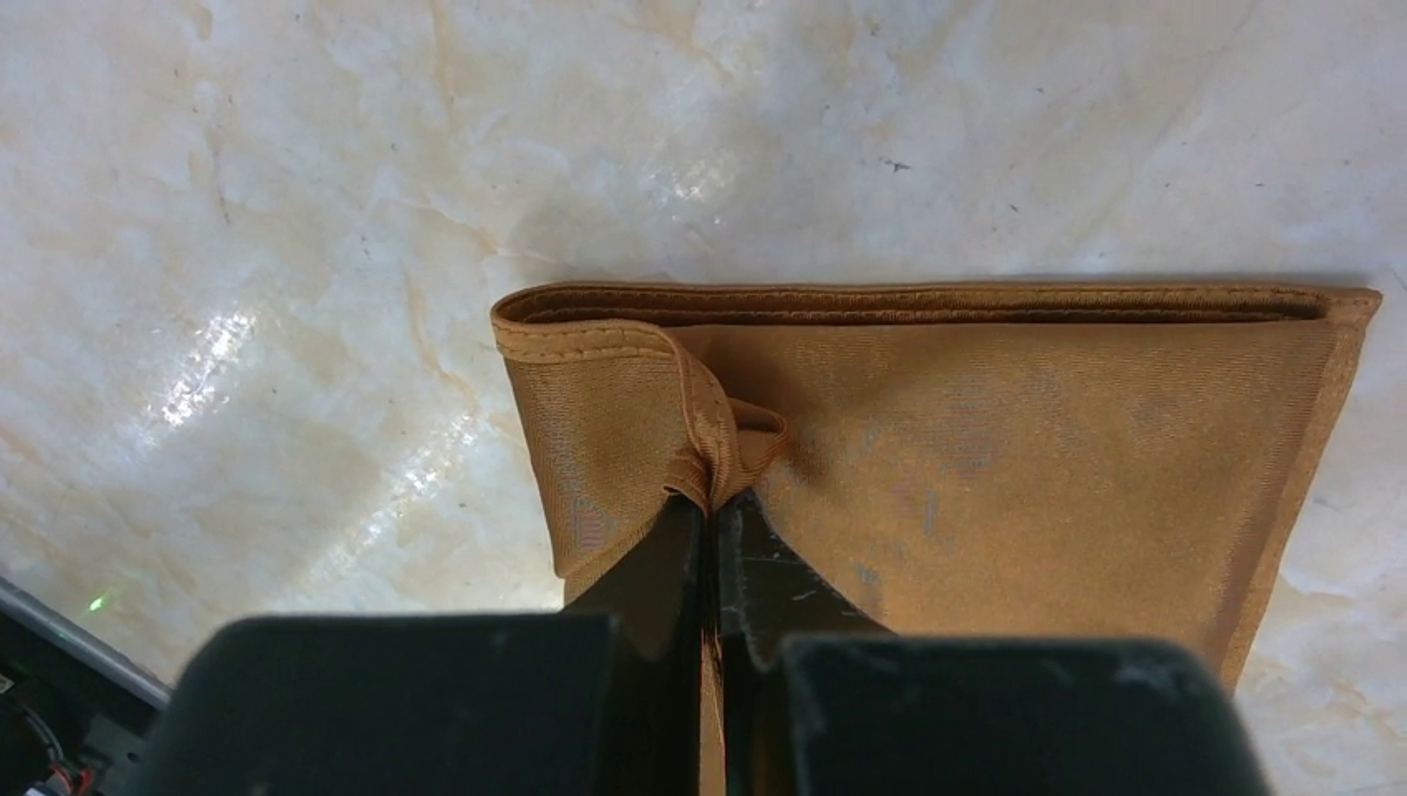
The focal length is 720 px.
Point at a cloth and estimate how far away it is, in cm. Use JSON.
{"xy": [996, 431], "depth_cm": 15.5}
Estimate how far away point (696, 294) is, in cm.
15.2
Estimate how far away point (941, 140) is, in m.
0.132
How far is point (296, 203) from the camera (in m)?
0.158
